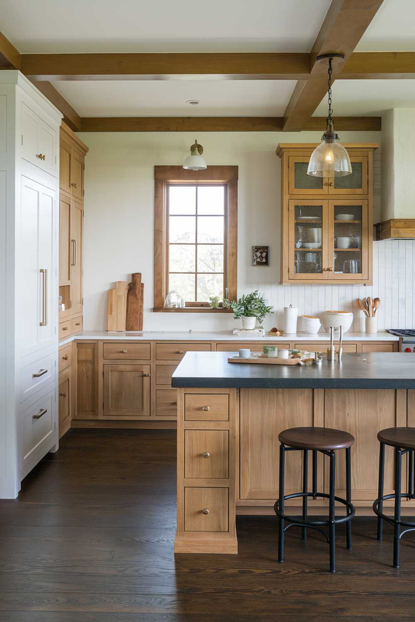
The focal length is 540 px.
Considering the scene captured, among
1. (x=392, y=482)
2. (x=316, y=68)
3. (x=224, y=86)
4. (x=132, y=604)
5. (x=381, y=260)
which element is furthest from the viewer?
(x=381, y=260)

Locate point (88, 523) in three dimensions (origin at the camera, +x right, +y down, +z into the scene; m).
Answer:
(-0.69, 1.24, 3.15)

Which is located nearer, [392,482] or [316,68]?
[392,482]

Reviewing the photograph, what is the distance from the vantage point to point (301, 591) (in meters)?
2.46

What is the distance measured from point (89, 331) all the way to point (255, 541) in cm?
323

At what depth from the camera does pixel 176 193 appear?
5.69 metres

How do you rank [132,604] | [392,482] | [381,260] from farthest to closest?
[381,260], [392,482], [132,604]

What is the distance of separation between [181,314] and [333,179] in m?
2.03

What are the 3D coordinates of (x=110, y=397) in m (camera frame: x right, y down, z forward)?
(-0.93, 0.83, 5.15)

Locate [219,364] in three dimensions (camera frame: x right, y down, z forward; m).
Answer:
(0.07, 0.32, 3.26)

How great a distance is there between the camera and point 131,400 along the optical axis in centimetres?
514

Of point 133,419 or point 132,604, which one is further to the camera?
point 133,419

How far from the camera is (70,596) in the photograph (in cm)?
241

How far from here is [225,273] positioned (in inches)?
223

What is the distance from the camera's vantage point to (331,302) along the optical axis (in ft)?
18.4

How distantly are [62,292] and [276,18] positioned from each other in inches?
118

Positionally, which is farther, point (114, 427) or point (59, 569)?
point (114, 427)

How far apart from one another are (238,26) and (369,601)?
132 inches

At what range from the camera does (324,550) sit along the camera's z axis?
2859 millimetres

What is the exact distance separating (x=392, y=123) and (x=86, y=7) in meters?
3.13

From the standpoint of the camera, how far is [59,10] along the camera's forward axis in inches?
130

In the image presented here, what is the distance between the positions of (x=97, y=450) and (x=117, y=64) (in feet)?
9.88

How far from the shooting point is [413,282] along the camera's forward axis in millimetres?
5570
